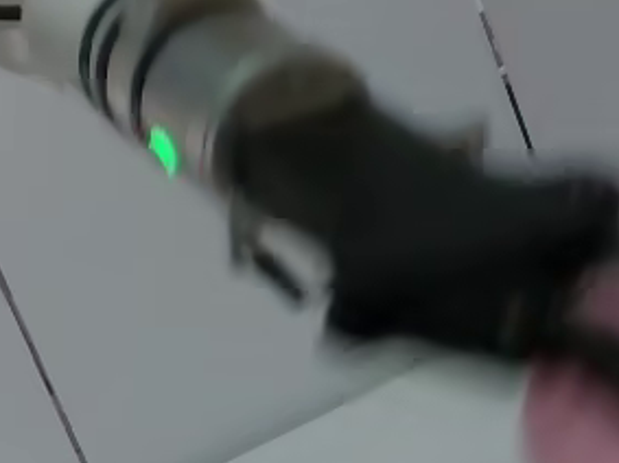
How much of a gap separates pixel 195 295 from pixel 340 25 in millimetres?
221

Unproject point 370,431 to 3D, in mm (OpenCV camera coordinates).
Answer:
(41, 136, 891)

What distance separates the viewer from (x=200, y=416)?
0.95 meters

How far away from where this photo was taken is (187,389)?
0.95 m

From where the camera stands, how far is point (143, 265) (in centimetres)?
93.5

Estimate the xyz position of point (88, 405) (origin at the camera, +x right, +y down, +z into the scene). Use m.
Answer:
(-0.155, 0.122, 0.930)

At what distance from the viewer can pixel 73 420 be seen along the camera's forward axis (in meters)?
0.93

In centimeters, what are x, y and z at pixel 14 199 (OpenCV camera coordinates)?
(-19.8, -2.1, 90.4)

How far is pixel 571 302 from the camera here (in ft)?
1.22

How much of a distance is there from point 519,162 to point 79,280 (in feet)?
1.12

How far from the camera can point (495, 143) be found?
1.01 m

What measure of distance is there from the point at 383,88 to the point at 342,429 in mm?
252

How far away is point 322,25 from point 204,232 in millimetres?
171

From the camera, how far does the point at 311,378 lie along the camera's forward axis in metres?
0.98

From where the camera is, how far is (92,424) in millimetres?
931

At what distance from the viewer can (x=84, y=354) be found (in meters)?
0.93
